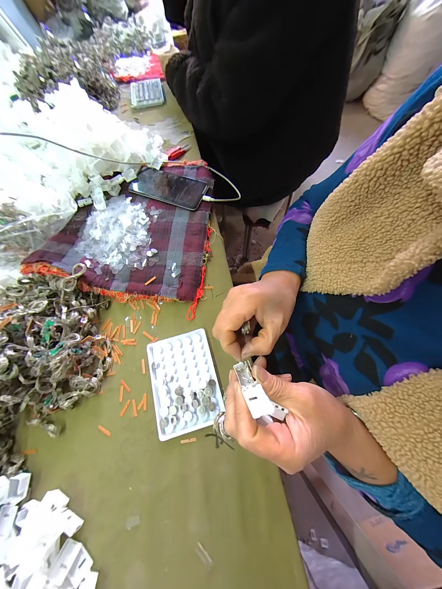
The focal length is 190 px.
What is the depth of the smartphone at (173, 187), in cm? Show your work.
Edges: (132, 181), (202, 201)
Real size across the line of sight ≈ 15.4 cm
Size in the image = √((202 − 132)² + (201 − 181)²) = 73 px
Depth = focal length × real size / size in the image = 190 × 15.4 / 73 = 40.1 cm
